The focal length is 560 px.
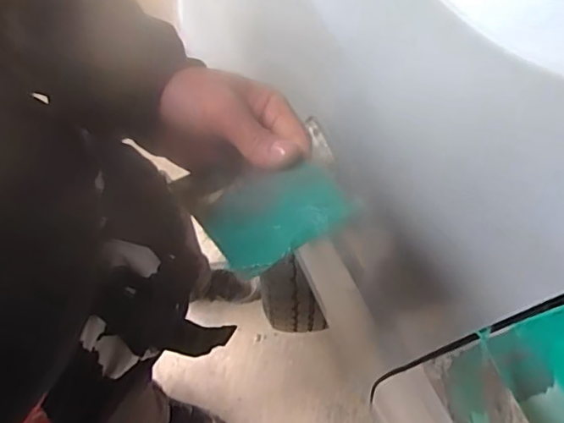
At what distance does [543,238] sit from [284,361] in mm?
1102

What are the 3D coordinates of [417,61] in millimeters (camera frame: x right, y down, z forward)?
(97, -108, 401)

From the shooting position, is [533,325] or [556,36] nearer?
[556,36]

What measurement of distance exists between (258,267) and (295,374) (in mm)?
1124

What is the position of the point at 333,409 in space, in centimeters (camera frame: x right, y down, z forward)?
(11.9, 46.0, 129.4)

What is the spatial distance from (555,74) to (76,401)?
1.363 feet

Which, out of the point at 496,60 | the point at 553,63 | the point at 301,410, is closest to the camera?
the point at 553,63

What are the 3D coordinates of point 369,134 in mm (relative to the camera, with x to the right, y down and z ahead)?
(73, -64, 464)

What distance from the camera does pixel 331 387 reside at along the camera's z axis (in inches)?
51.71

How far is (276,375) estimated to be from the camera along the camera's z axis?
1.34 meters

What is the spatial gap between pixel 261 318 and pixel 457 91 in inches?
42.33

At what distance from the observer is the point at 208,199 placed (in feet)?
1.09

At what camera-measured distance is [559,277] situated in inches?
12.17

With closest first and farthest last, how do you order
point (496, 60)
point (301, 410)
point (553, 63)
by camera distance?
point (553, 63) → point (496, 60) → point (301, 410)

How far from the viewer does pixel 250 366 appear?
135.7 centimetres

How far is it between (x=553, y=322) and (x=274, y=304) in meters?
0.70

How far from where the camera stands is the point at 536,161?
1.034 ft

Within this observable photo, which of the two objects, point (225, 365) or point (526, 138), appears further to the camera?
point (225, 365)

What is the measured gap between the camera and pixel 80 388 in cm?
45.5

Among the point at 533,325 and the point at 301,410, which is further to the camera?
the point at 301,410

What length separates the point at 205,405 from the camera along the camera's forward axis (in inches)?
52.08

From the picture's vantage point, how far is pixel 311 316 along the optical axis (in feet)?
3.34

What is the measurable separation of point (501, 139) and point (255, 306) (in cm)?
108.6
